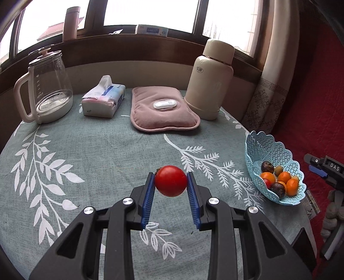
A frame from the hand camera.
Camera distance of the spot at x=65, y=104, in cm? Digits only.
28.0

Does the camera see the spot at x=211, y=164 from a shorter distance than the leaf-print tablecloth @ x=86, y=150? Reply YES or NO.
NO.

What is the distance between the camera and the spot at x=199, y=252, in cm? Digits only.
13.1

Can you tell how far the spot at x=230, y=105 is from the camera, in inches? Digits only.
31.5

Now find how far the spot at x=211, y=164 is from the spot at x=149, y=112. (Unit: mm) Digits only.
184

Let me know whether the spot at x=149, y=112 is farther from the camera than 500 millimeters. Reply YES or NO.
NO.

